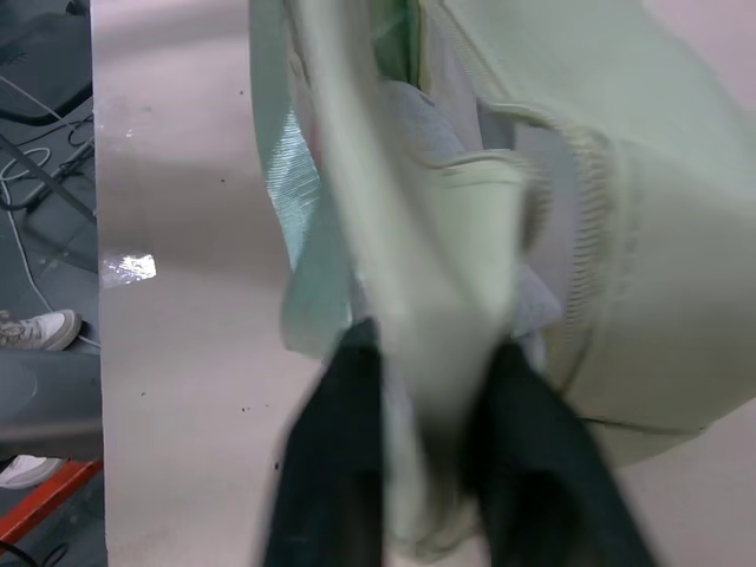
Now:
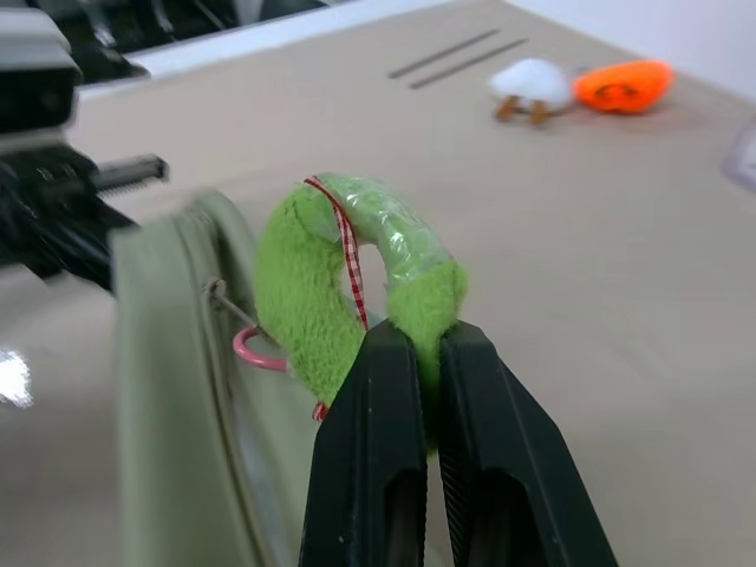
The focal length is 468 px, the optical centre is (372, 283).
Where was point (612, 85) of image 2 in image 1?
out of view
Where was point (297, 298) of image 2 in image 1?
out of view
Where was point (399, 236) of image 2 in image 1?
out of view
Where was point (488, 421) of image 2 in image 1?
on the gripper
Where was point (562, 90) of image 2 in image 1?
out of view
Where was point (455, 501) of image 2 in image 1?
on the gripper
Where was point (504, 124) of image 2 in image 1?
out of view
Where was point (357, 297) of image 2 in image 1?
out of view
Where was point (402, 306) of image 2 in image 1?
moved
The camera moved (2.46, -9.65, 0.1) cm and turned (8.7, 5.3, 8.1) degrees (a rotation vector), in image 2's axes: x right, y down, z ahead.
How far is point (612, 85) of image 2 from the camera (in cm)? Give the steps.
Same point in image 1: out of view, so can't triangulate
Estimated depth ~ 47.3 cm
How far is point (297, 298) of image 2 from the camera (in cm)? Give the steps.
Same point in image 1: out of view, so can't triangulate
Estimated depth ~ 11.7 cm
